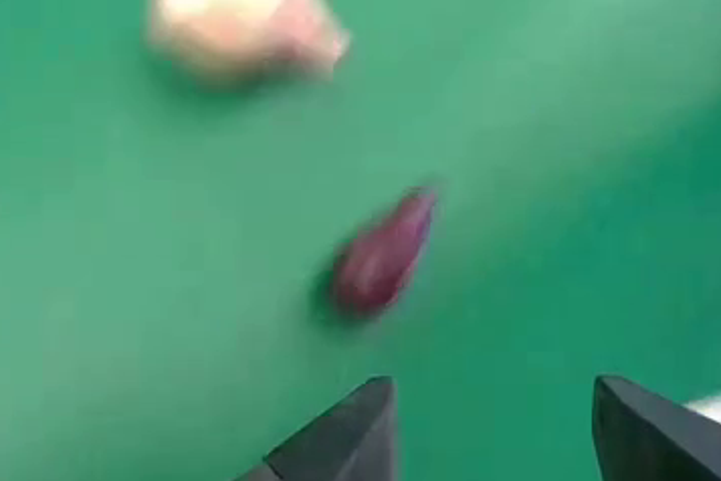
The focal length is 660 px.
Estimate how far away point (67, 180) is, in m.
0.19
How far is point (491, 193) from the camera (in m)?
0.26
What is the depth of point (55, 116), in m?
0.19
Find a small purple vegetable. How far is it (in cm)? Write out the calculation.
Pixel: (382, 251)
Edges: (330, 304), (431, 223)
Span in pixels = sqrt((431 - 330)^2 + (304 - 223)^2) = 129 px
True span: about 4.4 cm
Depth = focal length * true span / span in pixels = 660 * 4.4 / 129 = 22.5 cm
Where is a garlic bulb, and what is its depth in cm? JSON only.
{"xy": [237, 17], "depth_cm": 19.6}
